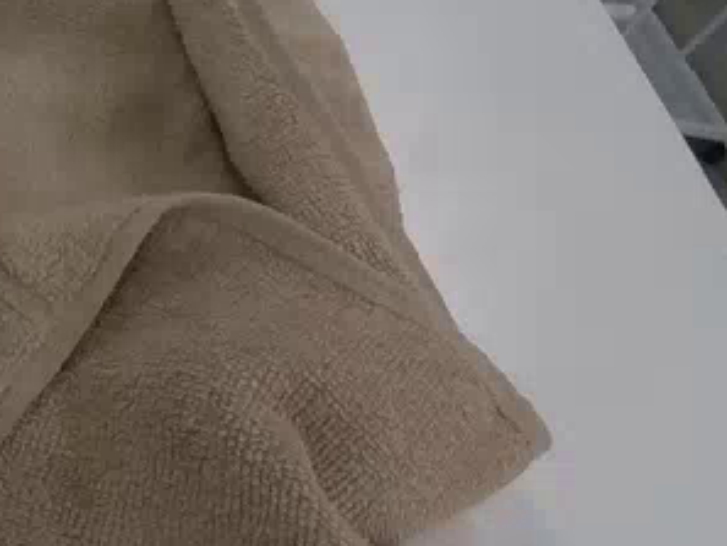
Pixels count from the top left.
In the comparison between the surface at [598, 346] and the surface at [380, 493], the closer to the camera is the surface at [380, 493].
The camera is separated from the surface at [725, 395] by 14.5 inches.
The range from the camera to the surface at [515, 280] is 13.8 inches.
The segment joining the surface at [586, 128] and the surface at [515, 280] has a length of 4.5 inches.
